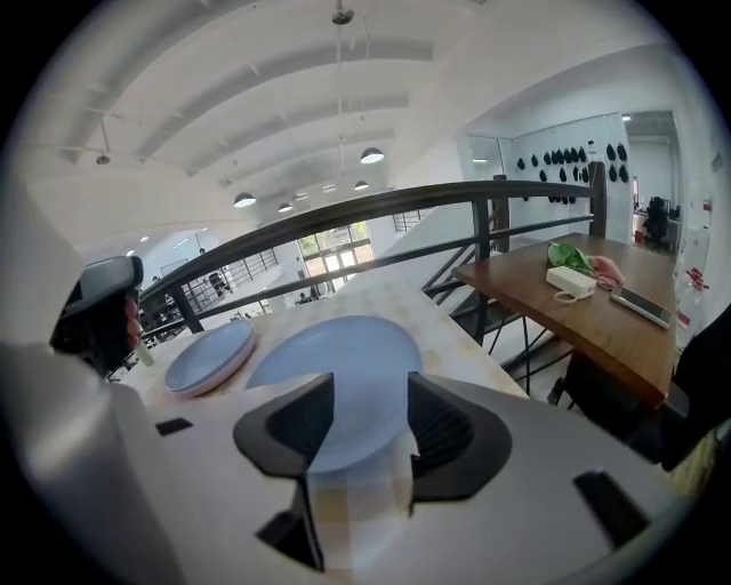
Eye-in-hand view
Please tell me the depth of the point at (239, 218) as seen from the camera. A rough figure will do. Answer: Roughly 5.2 meters.
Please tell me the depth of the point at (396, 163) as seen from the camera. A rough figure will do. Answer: Roughly 5.1 meters.
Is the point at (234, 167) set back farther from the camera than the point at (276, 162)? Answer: Nope.
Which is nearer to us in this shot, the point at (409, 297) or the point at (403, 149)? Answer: The point at (409, 297).
